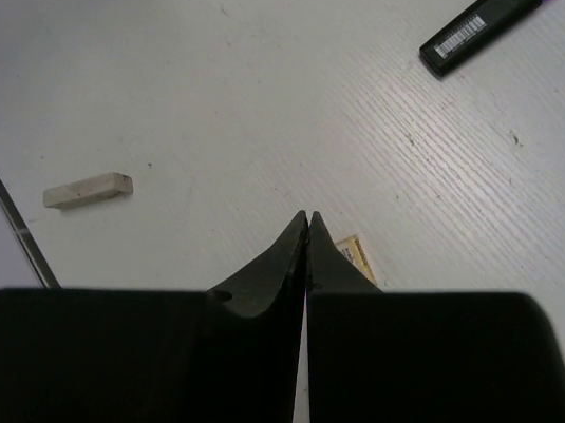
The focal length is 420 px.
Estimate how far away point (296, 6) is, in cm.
28.5
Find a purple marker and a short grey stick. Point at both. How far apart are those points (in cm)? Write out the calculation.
Purple marker: at (503, 10), depth ≈ 24.6 cm
Short grey stick: at (88, 188), depth ≈ 26.9 cm
Gap in the image plane ≈ 28.4 cm
Depth gap = 26.9 - 24.6 = 2.3 cm
Distance = sqrt(gap in the image plane^2 + depth gap^2) = sqrt(28.4^2 + 2.3^2) = 28.5 cm
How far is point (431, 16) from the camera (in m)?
0.267
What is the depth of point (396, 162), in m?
0.256
